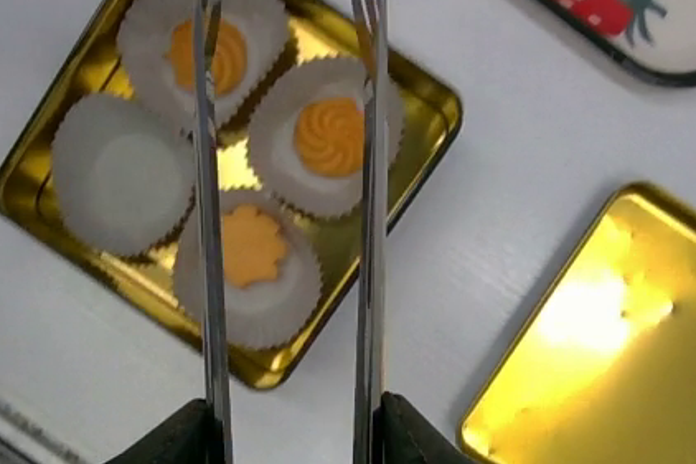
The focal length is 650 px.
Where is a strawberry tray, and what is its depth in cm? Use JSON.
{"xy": [677, 0], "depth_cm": 33.0}
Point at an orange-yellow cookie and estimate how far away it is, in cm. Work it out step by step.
Location: (329, 127)
Edge pixels: (329, 99), (329, 175)
Size in the image = 175 − 99 = 76 px
Real size ≈ 3.9 cm
Depth = focal length × real size / size in the image = 650 × 3.9 / 76 = 33.4 cm
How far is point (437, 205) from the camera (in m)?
0.352
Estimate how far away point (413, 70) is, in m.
0.301
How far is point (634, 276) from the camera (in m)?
0.349
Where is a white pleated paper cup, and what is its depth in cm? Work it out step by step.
Location: (124, 180)
Edge pixels: (53, 144), (187, 212)
Size in the image = √((187 − 53)² + (212 − 144)²) = 150 px
Real size ≈ 7.6 cm
Depth = focal length × real size / size in the image = 650 × 7.6 / 150 = 32.9 cm
